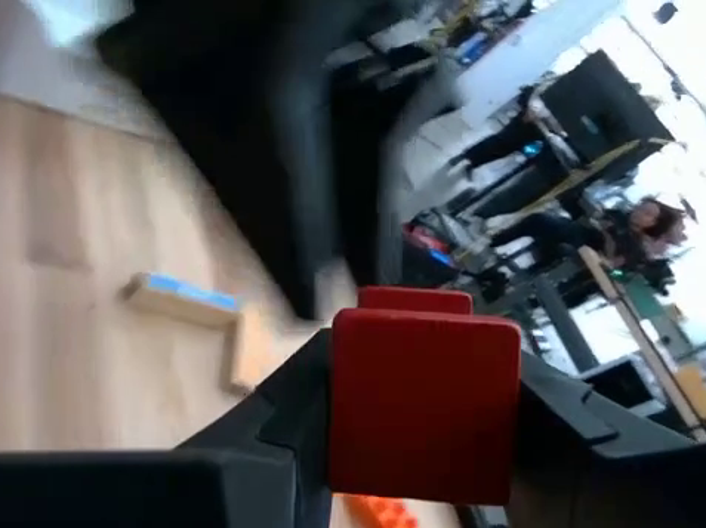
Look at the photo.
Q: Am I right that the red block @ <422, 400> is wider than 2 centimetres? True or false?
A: True.
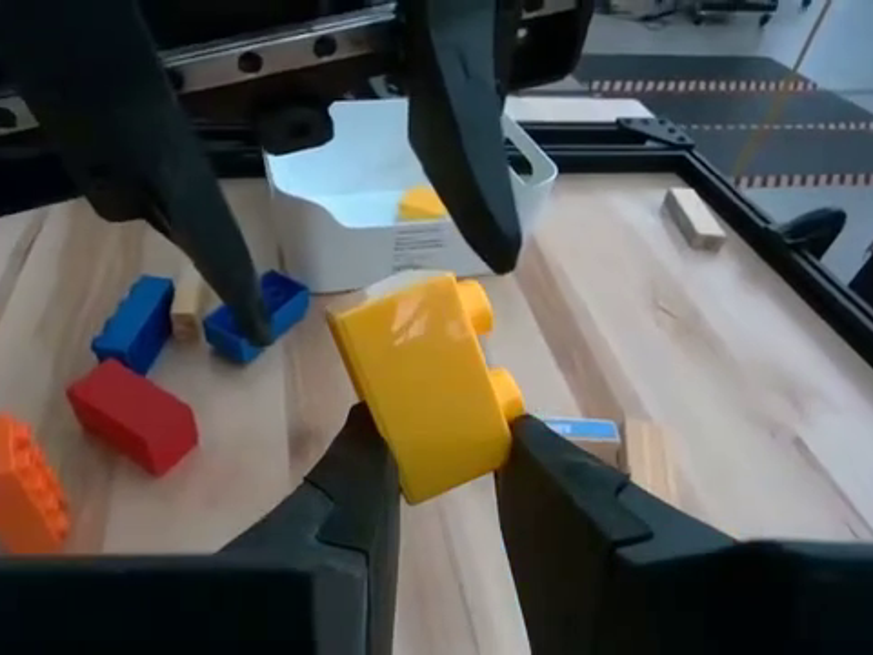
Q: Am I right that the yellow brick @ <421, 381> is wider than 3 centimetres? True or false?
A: False.
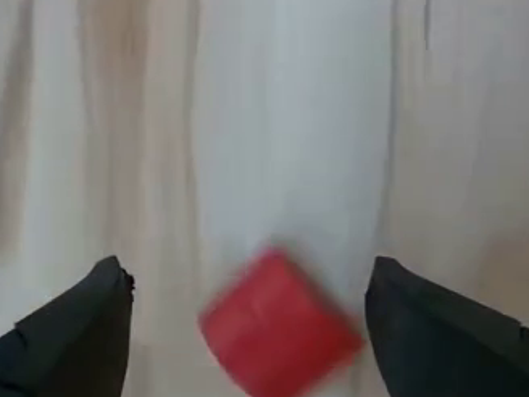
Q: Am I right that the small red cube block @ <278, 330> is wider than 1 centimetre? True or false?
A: True.
